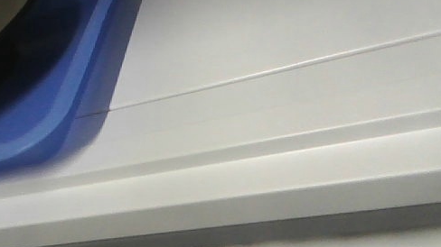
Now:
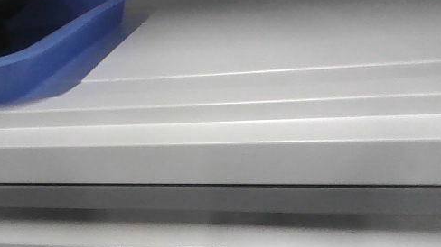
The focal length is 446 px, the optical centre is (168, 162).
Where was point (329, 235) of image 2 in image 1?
[393, 243]
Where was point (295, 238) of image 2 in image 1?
out of view
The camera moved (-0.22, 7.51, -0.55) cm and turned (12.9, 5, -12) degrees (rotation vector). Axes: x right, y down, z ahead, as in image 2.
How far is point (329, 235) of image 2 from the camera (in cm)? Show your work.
Match in image 1: (393, 243)
Lens distortion: small
Without the rotation = (393, 243) rotated by (-12.9, -5, 12) degrees = (329, 391)
Shift in y = 391 - 235 = 156 px
Pixels from centre = 391 - 162 = 229 px
Depth = (focal length * move down - pixels from centre * move ahead) / shift = (446 * 7.51 - 229 * (-0.55)) / 156 = (3349.46 - (-125.95)) / 156 = 3475.41 / 156 = 22.3 cm
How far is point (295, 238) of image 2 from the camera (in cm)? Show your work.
Match in image 1: out of view, so can't triangulate
Estimated depth ~ 22.7 cm
